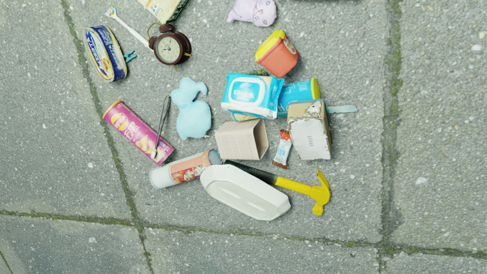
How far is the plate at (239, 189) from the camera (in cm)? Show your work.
Edge pixels: (203, 170), (284, 213)
Actual size across the line of sight: about 25.2 cm
Size in pixels = sqrt((284 - 203)^2 + (213 - 170)^2) = 92 px
Focal length: about 350 px
Depth = focal length * actual size / size in pixels = 350 * 25.2 / 92 = 95.9 cm
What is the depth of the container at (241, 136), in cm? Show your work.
Edge pixels: (215, 139), (268, 139)
Actual size across the line of sight: about 13.6 cm
Size in pixels = 268 - 215 = 53 px
Depth = focal length * actual size / size in pixels = 350 * 13.6 / 53 = 89.8 cm
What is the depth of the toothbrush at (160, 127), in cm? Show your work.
Edge pixels: (169, 95), (153, 158)
Actual size across the line of sight: about 18.0 cm
Size in pixels = sqrt((169 - 153)^2 + (158 - 95)^2) = 65 px
Depth = focal length * actual size / size in pixels = 350 * 18.0 / 65 = 96.9 cm
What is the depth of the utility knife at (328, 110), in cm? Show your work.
Edge pixels: (278, 113), (357, 108)
Actual size across the line of sight: about 19.3 cm
Size in pixels = sqrt((357 - 278)^2 + (113 - 108)^2) = 79 px
Depth = focal length * actual size / size in pixels = 350 * 19.3 / 79 = 85.5 cm
